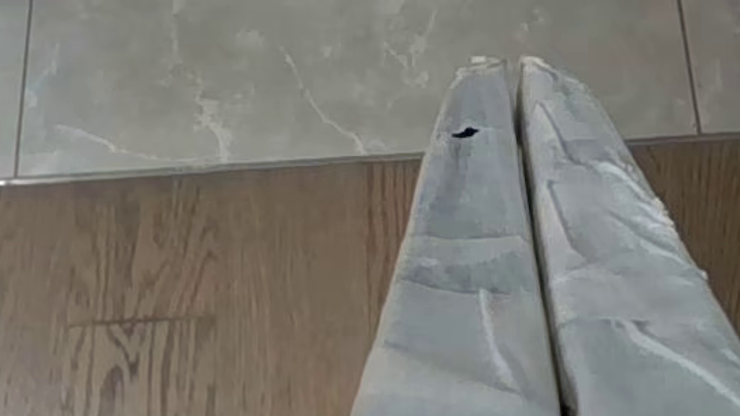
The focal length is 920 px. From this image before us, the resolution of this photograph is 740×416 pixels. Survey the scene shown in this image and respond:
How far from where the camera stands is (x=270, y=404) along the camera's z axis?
0.771 metres

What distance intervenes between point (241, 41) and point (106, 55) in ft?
0.415

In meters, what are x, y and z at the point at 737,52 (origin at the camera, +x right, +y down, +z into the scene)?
(0.338, -0.142, 0.811)

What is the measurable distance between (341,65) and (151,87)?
176mm

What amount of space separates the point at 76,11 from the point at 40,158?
0.146 meters

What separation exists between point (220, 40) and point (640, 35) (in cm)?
39.1

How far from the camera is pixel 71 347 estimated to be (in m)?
0.796

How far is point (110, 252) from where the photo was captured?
0.814m

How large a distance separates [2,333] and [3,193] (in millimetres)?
124

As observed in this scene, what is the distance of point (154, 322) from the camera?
0.795 m

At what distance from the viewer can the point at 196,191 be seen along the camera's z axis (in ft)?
2.697

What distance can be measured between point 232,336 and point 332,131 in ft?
0.649

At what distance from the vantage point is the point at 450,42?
0.837m

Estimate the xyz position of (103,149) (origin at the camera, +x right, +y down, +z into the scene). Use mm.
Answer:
(-238, -53, 839)

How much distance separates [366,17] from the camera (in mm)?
851

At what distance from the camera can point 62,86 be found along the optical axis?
0.858 metres

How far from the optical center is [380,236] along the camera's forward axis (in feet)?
2.618

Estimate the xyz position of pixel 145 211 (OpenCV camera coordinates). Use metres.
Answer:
(-0.195, 0.003, 0.821)
